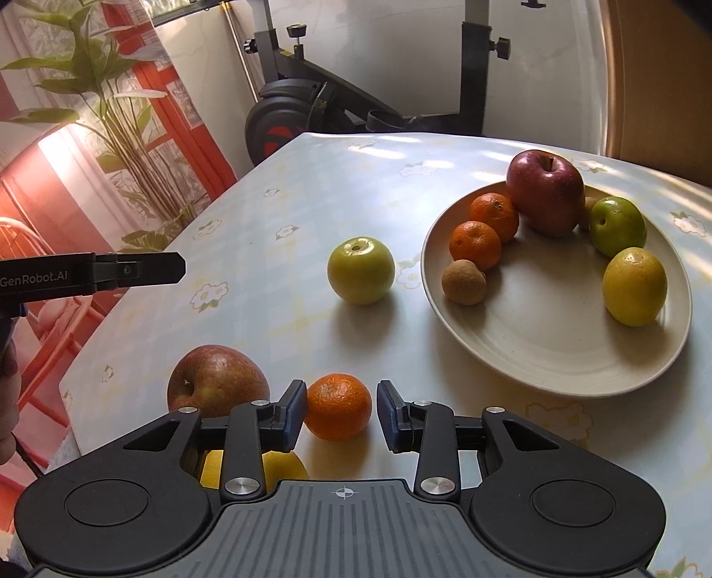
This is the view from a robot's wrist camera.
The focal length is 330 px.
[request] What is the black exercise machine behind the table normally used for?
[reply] Working out indoors.
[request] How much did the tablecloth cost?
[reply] I can't tell from the photo.
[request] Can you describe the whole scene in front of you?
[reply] A table with a light, flower-patterned cloth holds several fruits, some loose and some on a cream plate to the right. My dark gripper is at the bottom, with its jaws on either side of an orange fruit. Behind the table are a piece of exercise equipment, a leafy plant and red-framed windows or panels.
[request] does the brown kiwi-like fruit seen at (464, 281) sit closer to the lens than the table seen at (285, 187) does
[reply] Yes.
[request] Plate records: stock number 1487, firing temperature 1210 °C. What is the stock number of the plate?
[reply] 1487
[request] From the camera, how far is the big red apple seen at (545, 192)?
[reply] 18.5 centimetres.
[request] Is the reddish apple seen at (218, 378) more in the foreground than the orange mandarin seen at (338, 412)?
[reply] No.
